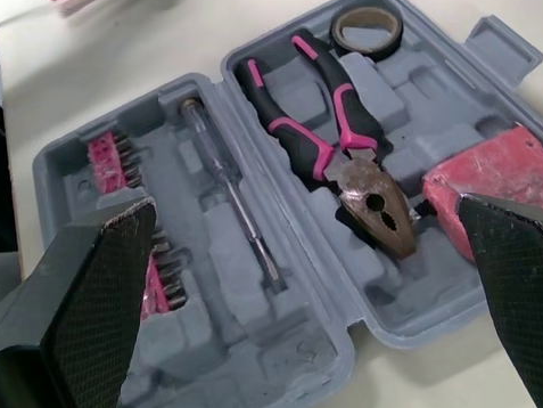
Query: Would pulling the tape roll to the right bring it closer to the centre of the photo?
Options: yes | no
Result: no
Query: Compared with the left side of the image, does the right side show less or more of the tape roll?
Options: more | less
Result: more
